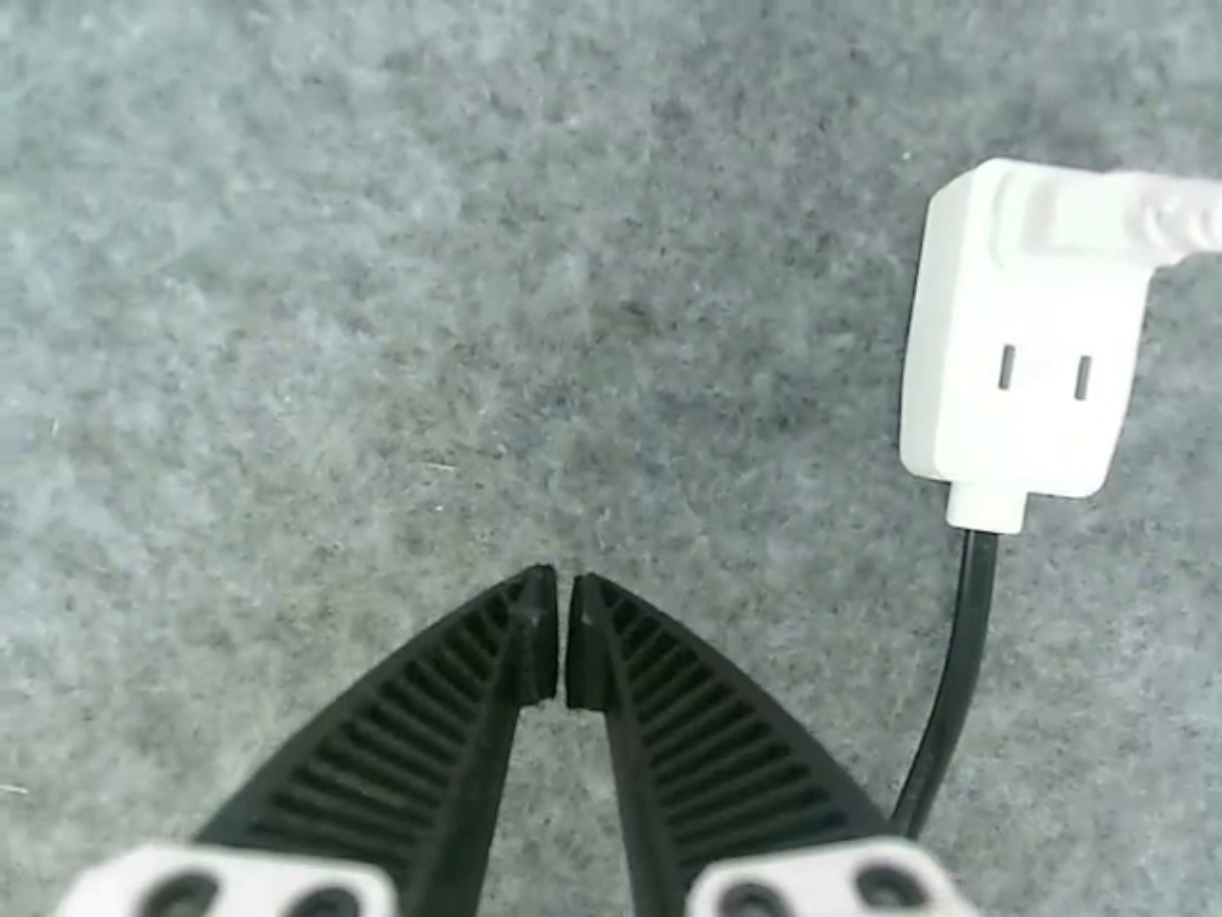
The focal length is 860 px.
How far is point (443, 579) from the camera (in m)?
0.15
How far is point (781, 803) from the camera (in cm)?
8.5
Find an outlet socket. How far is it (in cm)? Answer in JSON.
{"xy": [1024, 365], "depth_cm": 13.2}
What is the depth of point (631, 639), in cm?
11.6
